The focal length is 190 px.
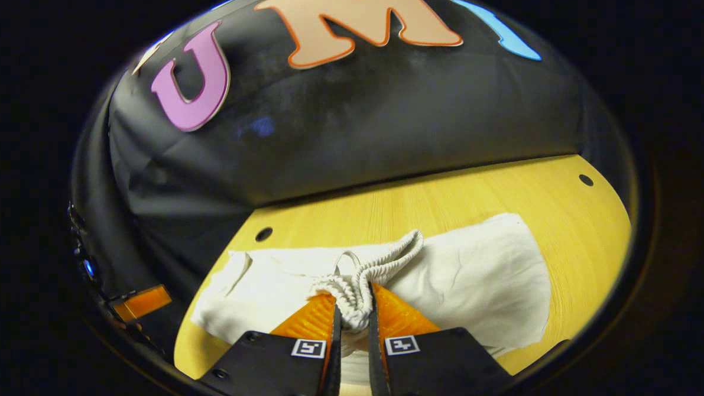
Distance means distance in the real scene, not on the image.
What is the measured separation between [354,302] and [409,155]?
347mm

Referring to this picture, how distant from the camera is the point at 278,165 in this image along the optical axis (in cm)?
39.1

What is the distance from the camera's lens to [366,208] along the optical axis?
0.39m

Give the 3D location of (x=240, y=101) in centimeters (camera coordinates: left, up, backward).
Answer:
(21.2, 21.3, -27.2)

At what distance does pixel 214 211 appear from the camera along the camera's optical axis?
18.95 inches

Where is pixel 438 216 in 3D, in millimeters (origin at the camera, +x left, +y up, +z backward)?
(-154, -35, -309)

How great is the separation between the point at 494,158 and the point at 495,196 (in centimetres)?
13.5

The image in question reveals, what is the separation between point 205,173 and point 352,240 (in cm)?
41.4

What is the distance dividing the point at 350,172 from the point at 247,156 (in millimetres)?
235

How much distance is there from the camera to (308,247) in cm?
34.7

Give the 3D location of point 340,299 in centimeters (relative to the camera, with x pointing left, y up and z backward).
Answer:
(0.7, -7.2, -10.3)

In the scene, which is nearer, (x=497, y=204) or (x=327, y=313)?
(x=327, y=313)

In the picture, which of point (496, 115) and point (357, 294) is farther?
point (496, 115)

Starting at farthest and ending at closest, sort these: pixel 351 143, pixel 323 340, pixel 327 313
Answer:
pixel 351 143, pixel 327 313, pixel 323 340

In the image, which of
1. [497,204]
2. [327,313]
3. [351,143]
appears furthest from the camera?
[351,143]

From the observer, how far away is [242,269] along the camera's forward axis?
0.32 m

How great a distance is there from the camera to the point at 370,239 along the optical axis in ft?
1.04

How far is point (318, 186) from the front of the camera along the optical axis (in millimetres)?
443

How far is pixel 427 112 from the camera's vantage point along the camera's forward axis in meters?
0.30

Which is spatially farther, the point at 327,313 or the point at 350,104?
the point at 350,104

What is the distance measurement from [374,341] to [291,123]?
15.02 inches

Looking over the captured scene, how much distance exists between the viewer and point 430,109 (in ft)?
0.98

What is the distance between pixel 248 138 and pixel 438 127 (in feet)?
1.25
